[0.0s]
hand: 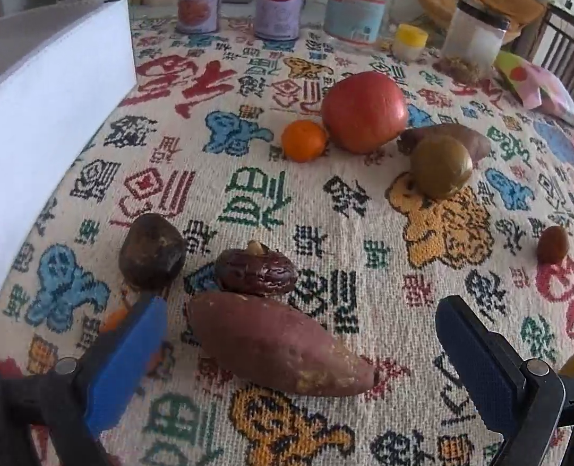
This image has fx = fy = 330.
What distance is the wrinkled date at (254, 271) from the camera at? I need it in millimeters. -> ~148 millimeters
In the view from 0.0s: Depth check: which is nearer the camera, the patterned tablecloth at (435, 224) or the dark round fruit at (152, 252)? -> The dark round fruit
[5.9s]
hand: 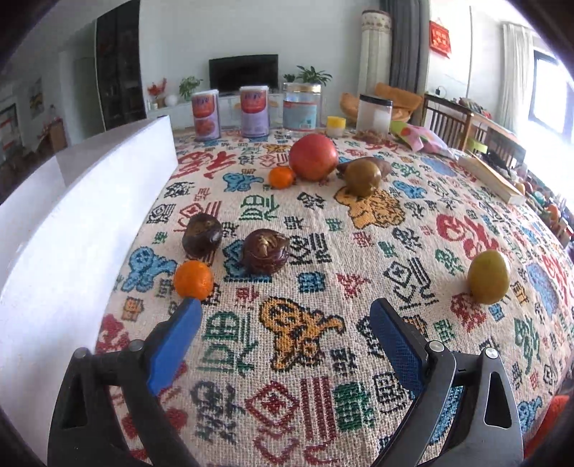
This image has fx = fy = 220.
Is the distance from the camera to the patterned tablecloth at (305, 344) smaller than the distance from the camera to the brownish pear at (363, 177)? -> Yes
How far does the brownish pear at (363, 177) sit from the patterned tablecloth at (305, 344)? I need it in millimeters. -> ~208 millimeters
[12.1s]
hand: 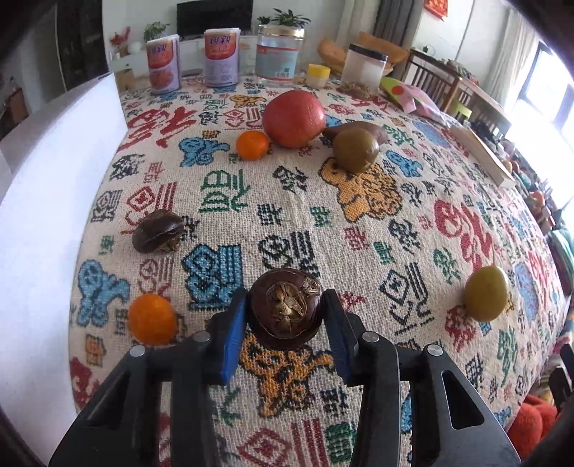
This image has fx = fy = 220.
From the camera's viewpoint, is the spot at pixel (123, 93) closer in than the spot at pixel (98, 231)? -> No
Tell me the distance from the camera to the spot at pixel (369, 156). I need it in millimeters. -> ~199 millimeters
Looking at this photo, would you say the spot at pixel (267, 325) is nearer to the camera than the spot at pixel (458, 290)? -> Yes
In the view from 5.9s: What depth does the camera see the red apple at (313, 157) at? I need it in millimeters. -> ~271 millimeters
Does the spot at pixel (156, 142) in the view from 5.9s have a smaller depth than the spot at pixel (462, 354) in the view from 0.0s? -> No
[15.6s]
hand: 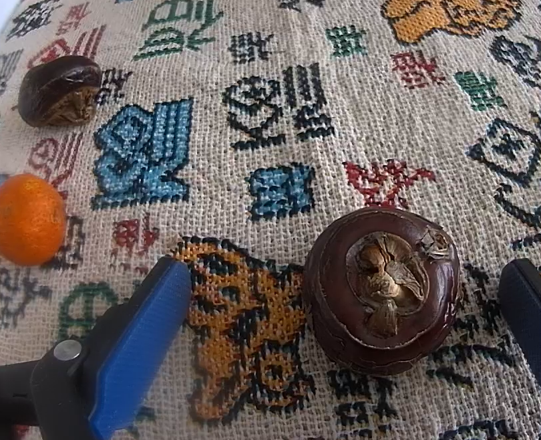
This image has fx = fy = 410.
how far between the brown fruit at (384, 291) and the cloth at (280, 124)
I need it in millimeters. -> ~83 millimeters
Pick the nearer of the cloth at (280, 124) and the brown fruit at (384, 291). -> The brown fruit
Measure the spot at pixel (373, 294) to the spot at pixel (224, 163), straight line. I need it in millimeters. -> ~77 millimeters
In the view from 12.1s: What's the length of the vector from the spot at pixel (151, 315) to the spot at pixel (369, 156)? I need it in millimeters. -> ~224 millimeters
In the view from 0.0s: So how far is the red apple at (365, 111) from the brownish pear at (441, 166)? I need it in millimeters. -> ~68 millimeters
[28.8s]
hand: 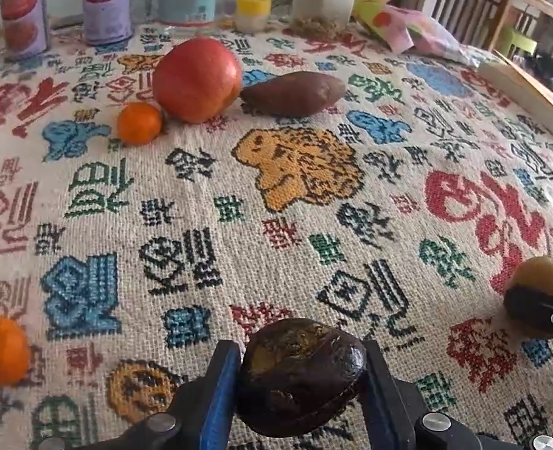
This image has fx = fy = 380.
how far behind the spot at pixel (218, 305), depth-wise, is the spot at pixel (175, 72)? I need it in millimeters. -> ~70 millimeters
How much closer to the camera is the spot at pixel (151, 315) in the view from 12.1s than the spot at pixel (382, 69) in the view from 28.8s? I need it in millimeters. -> 327 millimeters
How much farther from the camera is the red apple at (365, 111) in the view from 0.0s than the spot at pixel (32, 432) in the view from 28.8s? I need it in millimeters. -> 100 millimeters
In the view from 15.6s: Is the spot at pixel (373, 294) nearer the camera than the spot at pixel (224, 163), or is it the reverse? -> The spot at pixel (373, 294)
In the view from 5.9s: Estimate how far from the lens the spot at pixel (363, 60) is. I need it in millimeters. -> ~1955 millimeters
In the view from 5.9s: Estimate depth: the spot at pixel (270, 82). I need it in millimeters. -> ~2290 millimeters
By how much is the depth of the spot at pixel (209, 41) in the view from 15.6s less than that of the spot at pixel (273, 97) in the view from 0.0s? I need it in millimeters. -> 116 millimeters
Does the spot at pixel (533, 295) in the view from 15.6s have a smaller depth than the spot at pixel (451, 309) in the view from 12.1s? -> Yes
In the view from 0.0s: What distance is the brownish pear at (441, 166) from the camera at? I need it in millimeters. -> ~213 millimeters
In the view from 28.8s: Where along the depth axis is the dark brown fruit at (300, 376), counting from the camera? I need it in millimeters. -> ~98 millimeters
